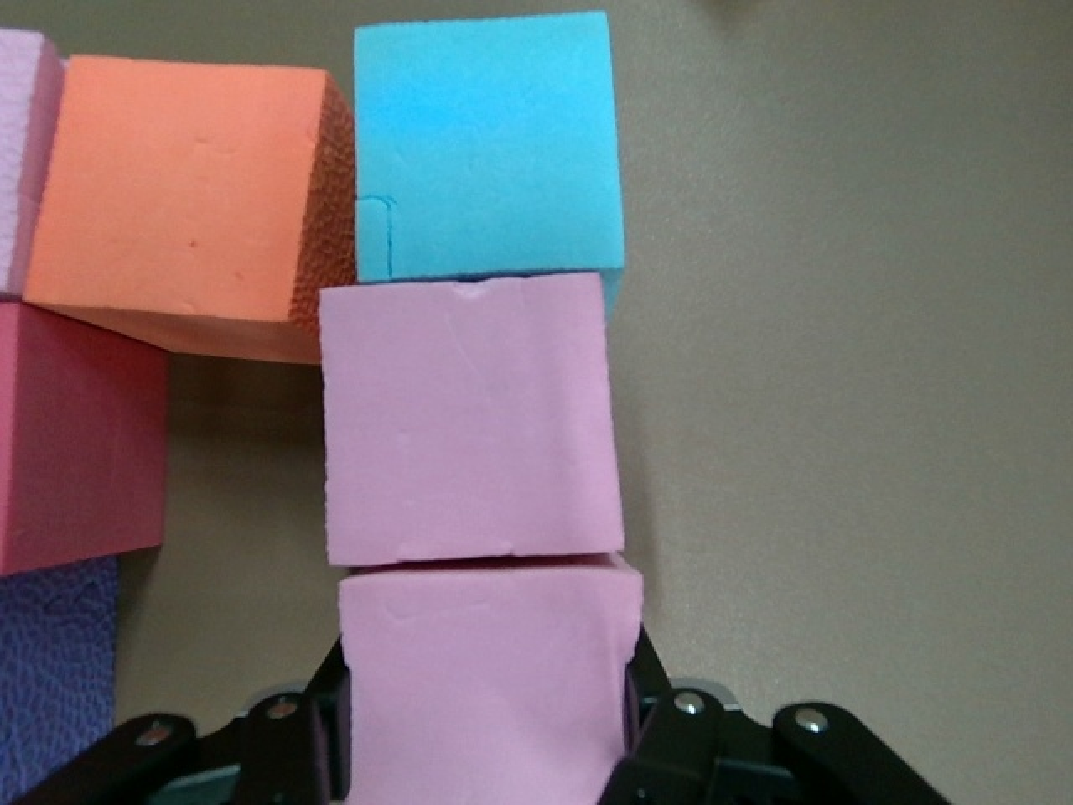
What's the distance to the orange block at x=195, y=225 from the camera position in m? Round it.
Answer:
0.14 metres from the camera.
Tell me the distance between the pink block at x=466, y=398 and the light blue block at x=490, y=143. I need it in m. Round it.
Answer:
Somewhere around 0.06 metres.
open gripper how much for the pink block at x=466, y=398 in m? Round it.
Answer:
Looks like 0.06 metres.
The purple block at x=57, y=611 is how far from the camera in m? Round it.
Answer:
It's 0.17 metres away.
